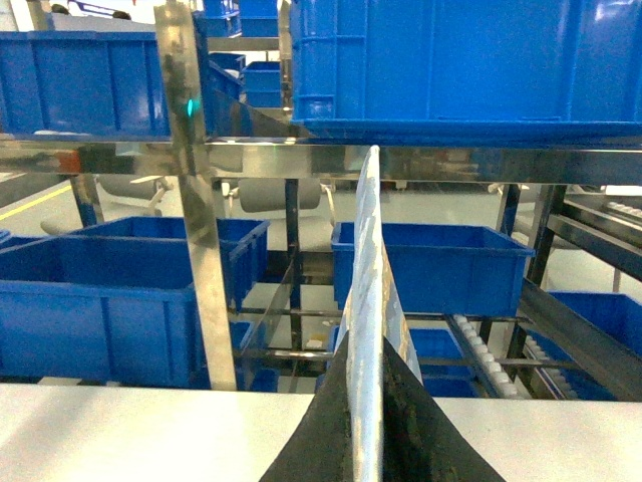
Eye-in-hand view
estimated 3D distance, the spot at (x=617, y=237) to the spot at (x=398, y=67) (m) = 0.799
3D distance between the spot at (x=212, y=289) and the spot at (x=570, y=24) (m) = 0.481
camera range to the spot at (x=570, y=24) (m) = 0.387
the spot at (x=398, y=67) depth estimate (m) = 0.399
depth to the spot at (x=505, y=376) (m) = 0.720
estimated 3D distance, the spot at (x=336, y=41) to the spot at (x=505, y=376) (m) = 0.621
